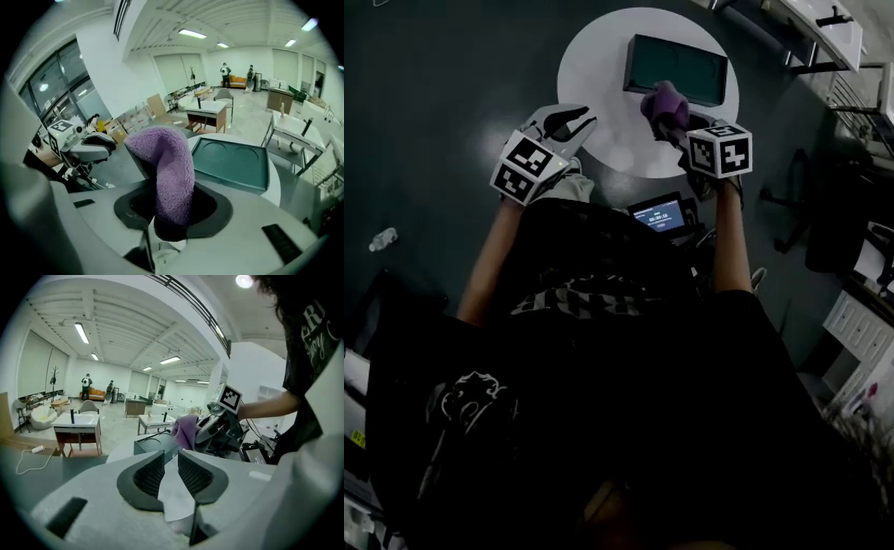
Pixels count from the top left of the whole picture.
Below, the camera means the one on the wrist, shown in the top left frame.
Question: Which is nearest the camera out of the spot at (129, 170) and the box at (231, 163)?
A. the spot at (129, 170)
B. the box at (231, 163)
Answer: B

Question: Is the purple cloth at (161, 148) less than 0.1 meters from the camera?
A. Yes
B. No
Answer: A

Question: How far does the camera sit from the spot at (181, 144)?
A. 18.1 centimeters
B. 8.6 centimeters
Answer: B

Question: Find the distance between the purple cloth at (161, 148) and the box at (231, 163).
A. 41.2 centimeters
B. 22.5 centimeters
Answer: B

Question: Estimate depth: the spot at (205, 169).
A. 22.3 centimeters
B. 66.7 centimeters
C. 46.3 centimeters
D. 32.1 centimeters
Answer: A

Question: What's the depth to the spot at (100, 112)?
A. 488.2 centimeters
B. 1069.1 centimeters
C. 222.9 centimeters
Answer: C

